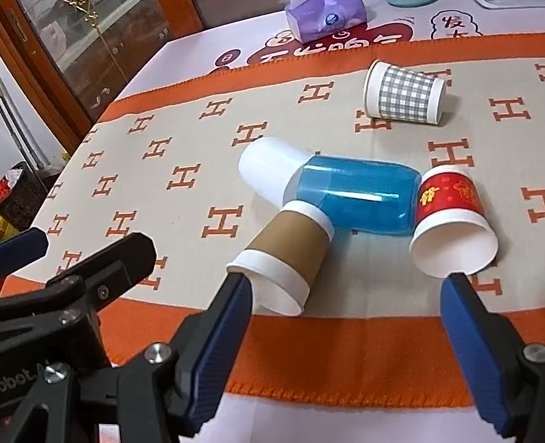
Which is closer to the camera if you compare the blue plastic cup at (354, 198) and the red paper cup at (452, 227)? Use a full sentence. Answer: Looking at the blue plastic cup at (354, 198) and the red paper cup at (452, 227), the camera sits closer to the red paper cup.
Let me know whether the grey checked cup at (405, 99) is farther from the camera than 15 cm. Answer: Yep
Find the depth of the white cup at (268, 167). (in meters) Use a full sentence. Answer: Measured from the camera, the white cup at (268, 167) is 0.376 m away.
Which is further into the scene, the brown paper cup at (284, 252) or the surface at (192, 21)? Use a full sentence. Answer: Comparing how far the brown paper cup at (284, 252) and the surface at (192, 21) are from the camera, the farther is the surface at (192, 21).
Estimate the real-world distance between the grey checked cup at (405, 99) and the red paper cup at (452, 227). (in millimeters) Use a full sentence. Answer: Taking depth into account, the grey checked cup at (405, 99) and the red paper cup at (452, 227) are 188 mm apart.
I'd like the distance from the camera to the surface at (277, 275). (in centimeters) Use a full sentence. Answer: The range from the camera to the surface at (277, 275) is 28.5 cm.
